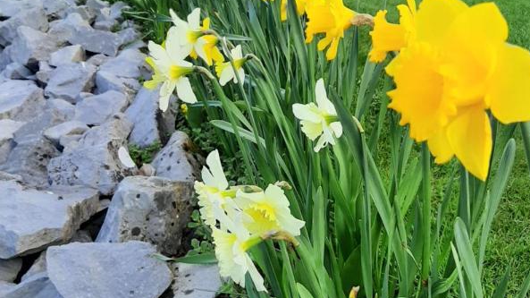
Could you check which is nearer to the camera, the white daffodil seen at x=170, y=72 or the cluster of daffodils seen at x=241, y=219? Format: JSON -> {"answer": "cluster of daffodils"}
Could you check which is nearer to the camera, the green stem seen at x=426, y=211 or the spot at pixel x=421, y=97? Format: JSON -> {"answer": "spot at pixel x=421, y=97"}
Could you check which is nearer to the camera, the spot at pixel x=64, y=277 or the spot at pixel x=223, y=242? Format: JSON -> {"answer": "spot at pixel x=223, y=242"}
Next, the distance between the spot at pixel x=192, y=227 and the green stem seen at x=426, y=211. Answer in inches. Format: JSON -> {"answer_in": 23.9}
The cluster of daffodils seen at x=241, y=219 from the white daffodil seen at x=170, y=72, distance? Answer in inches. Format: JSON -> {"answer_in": 10.6}
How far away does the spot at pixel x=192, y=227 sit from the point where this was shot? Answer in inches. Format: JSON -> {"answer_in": 52.6}
